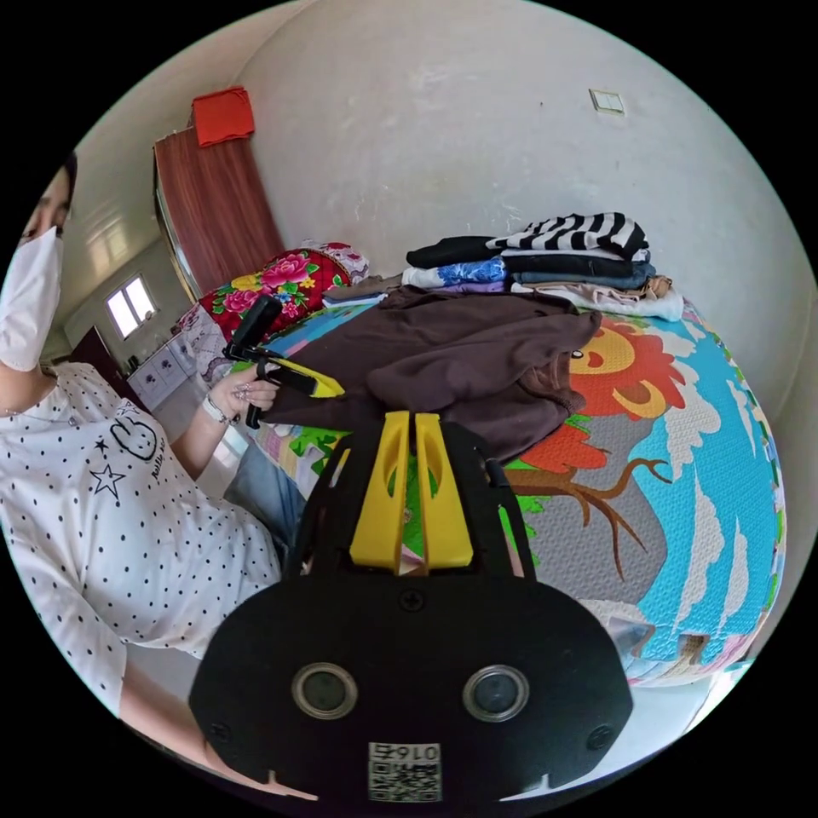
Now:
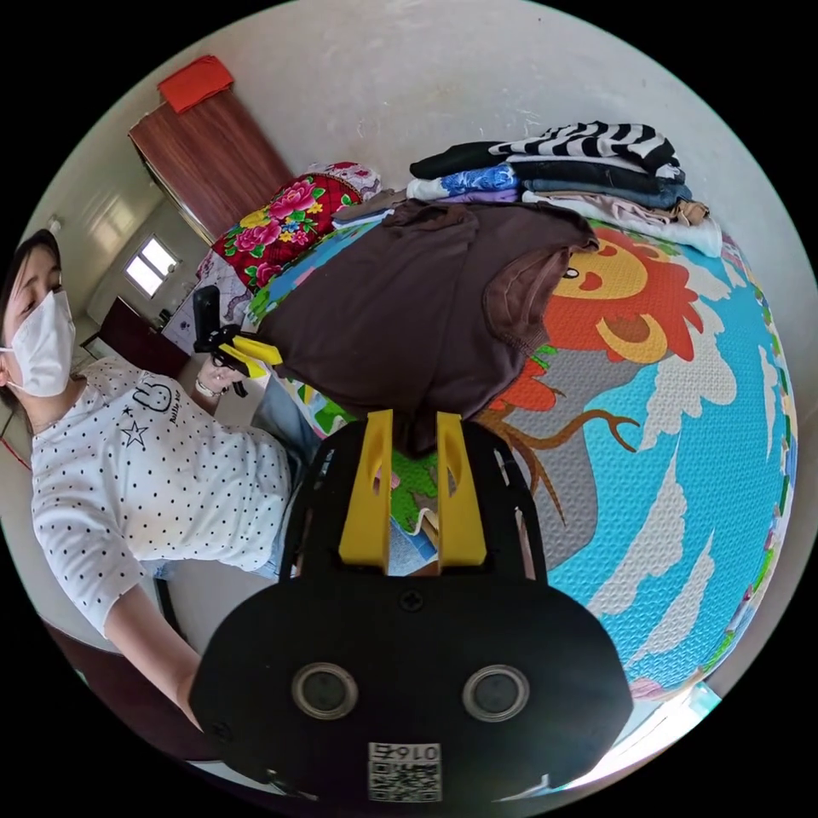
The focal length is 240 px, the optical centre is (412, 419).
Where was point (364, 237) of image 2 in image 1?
[361, 316]
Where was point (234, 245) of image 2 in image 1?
[223, 304]
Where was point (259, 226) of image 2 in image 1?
[250, 290]
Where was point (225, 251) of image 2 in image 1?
[212, 308]
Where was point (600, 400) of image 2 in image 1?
[635, 451]
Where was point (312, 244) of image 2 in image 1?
[301, 318]
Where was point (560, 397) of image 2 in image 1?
[608, 455]
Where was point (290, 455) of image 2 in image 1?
[275, 541]
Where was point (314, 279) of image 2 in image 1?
[312, 350]
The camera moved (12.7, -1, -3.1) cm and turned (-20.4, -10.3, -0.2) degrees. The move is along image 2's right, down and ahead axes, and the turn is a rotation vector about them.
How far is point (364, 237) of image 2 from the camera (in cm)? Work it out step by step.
Same point in image 1: (361, 316)
Lens distortion: too large to triangulate
Estimated depth ≈ 75.0 cm
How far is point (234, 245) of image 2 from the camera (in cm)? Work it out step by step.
Same point in image 1: (223, 304)
Lens distortion: too large to triangulate
Estimated depth ≈ 92.5 cm
